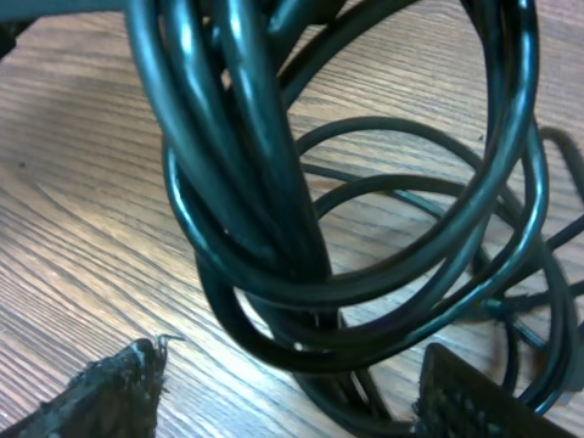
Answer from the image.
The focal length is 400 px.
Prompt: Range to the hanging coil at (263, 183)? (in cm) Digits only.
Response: 6.3

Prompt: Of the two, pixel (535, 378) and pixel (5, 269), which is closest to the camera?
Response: pixel (535, 378)

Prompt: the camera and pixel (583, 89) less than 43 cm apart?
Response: Yep.

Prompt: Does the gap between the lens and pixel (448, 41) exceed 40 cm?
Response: Nope.

